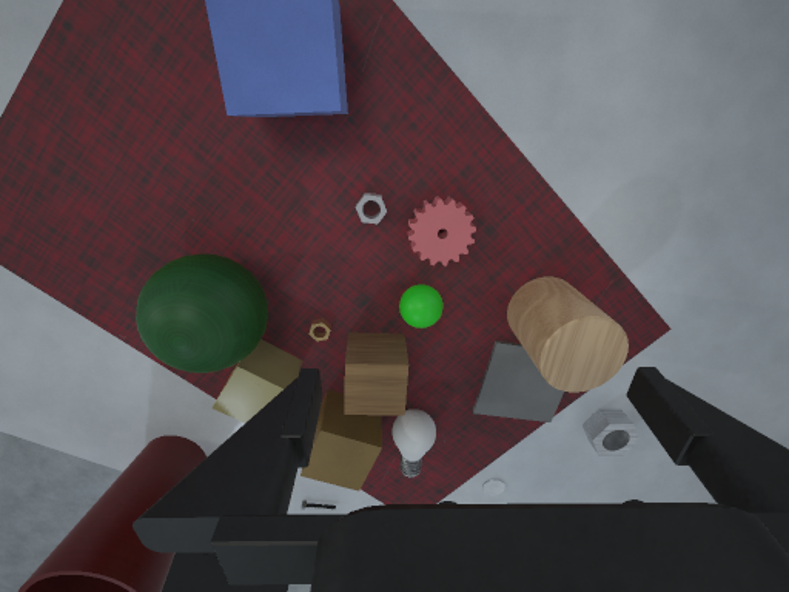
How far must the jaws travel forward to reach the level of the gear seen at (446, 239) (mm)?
123
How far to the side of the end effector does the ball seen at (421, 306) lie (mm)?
left 10
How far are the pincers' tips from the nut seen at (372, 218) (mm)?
134
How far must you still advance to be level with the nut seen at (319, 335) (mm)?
121
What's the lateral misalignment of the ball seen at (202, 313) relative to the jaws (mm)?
left 119
